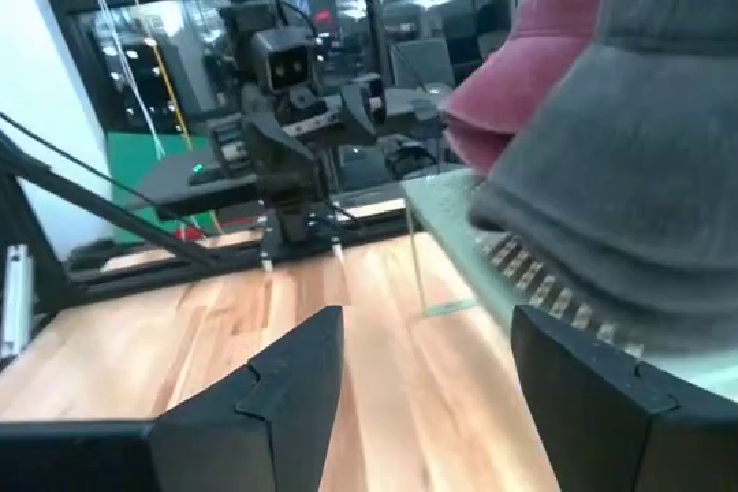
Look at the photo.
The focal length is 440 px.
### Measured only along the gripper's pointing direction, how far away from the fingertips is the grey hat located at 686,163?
2.8 in ahead.

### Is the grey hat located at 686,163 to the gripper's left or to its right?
For the grey hat located at 686,163, it's right.

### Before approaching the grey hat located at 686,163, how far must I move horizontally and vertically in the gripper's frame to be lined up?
It's 4.0 in right and 1.1 in up.

